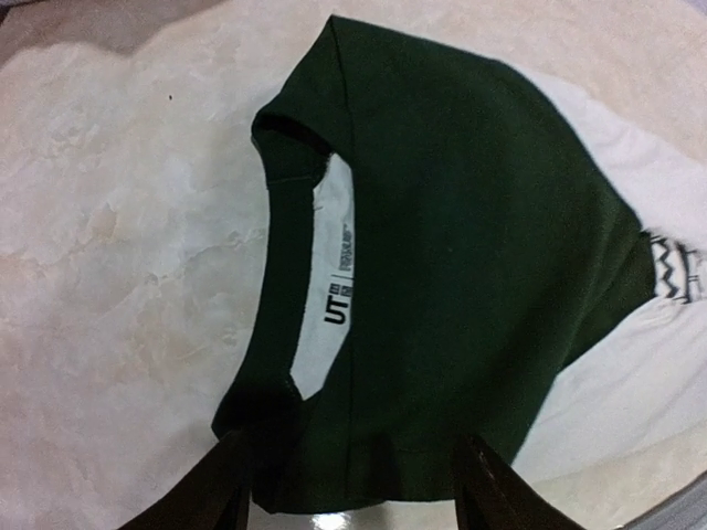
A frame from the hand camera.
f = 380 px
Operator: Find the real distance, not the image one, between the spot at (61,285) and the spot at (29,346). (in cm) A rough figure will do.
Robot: 4 cm
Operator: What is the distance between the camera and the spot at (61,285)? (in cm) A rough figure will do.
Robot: 17 cm
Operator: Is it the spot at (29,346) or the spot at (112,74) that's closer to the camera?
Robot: the spot at (29,346)
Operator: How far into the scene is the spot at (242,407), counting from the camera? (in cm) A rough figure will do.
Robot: 16 cm
